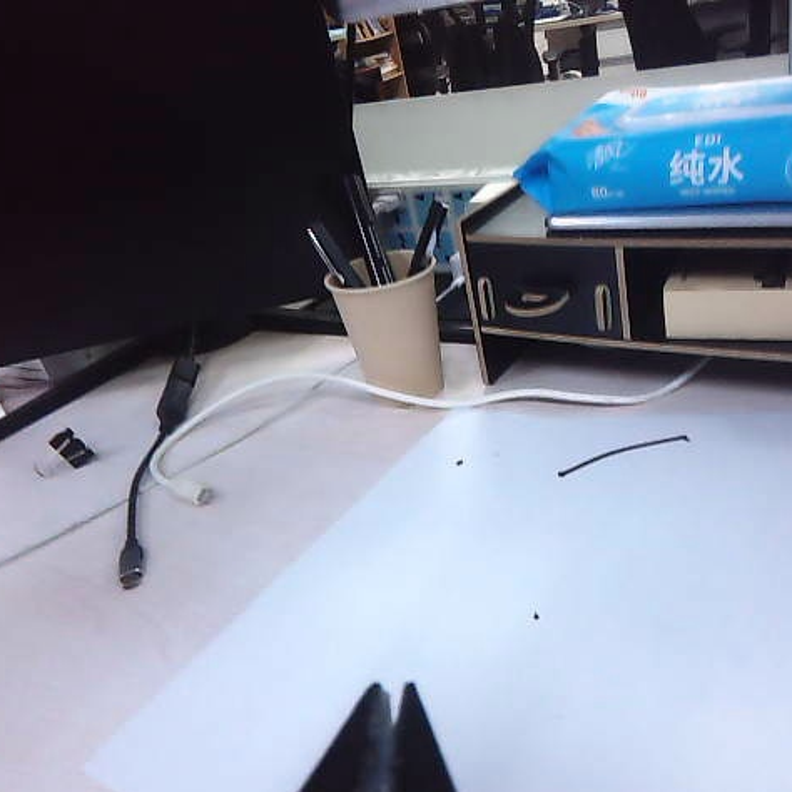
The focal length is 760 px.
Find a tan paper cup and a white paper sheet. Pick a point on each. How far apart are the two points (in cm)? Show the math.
Tan paper cup: pixel (390, 318), depth ≈ 49.5 cm
White paper sheet: pixel (695, 660), depth ≈ 30.1 cm
Difference across the image ≈ 21.0 cm
Depth difference = 49.5 - 30.1 = 19.4 cm
Total distance = √(difference across the image² + depth difference²) = √(21.0² + 19.4²) = 28.6 cm
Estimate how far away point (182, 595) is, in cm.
39.0
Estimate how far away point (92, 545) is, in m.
0.445
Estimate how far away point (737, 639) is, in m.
0.307
